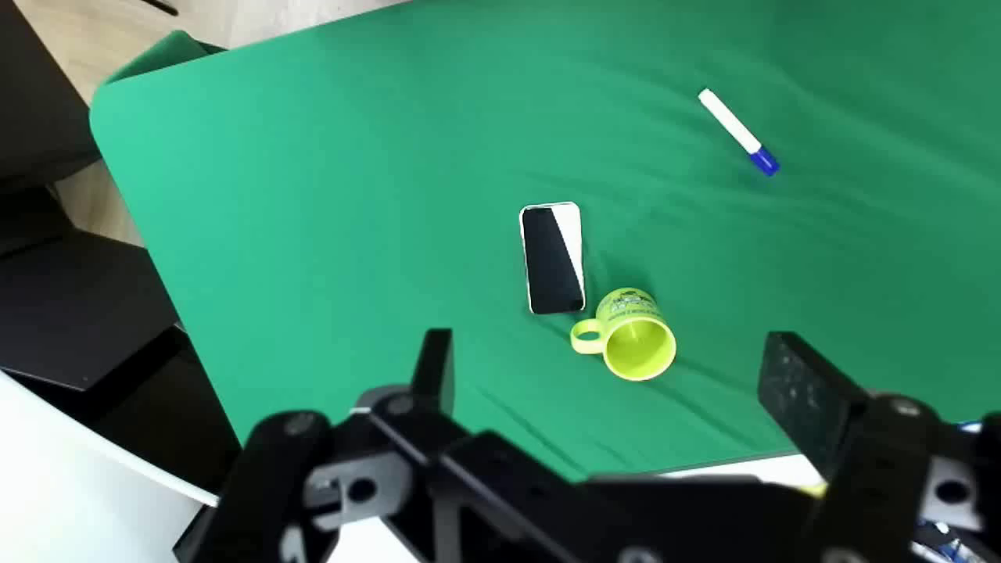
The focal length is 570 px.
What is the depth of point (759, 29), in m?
0.637
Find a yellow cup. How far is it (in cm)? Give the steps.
Location: (634, 341)
Edges: (597, 307), (659, 374)
Size in pixels = √((659 - 597)² + (374 - 307)²) = 91 px
True size ≈ 11.5 cm
Depth = focal length × true size / size in pixels = 570 × 11.5 / 91 = 72.0 cm
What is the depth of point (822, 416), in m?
0.132
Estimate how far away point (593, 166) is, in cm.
70.0
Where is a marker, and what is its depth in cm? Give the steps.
Location: (762, 159)
Edges: (701, 91), (775, 172)
Size in pixels = √((775 - 701)² + (172 - 91)²) = 110 px
True size ≈ 13.2 cm
Depth = focal length × true size / size in pixels = 570 × 13.2 / 110 = 68.4 cm
